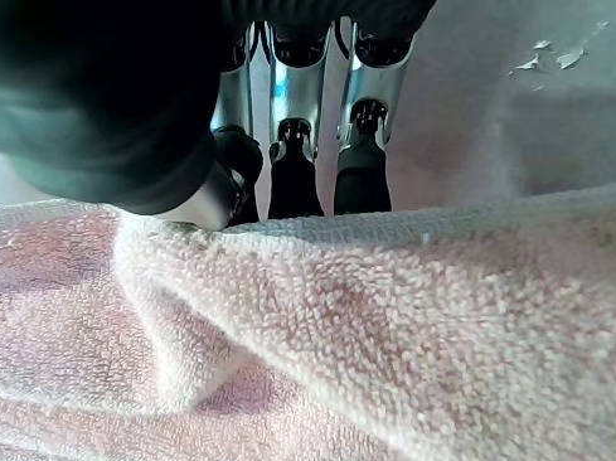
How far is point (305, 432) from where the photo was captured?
4.69 inches

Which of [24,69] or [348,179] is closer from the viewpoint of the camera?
[24,69]

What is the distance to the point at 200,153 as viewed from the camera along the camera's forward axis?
3.09 inches

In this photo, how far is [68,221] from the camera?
103mm

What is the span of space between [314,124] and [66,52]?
0.098m

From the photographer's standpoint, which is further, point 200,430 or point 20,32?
point 200,430

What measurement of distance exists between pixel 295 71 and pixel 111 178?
3.04 inches

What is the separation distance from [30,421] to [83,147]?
0.120 meters

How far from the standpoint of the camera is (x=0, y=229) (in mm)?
102

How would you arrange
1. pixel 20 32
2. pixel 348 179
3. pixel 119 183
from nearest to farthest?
pixel 20 32
pixel 119 183
pixel 348 179

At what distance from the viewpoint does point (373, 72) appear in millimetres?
119

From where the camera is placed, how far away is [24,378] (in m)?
0.109

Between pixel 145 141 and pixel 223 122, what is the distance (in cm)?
6.2

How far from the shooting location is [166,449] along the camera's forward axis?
12.8 cm

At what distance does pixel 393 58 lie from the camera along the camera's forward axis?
115 millimetres

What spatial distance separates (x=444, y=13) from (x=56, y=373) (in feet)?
0.577

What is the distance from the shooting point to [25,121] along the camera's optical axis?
0.163 ft

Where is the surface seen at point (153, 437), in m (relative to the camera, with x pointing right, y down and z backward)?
(-0.051, 0.068, -0.128)

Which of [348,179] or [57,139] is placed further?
[348,179]

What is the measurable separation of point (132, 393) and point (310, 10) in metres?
0.108

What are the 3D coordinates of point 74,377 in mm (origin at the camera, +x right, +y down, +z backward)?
(-68, 43, -110)

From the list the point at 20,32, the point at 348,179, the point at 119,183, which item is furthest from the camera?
the point at 348,179

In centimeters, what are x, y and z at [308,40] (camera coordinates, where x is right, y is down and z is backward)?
(0.0, -5.6, -11.7)
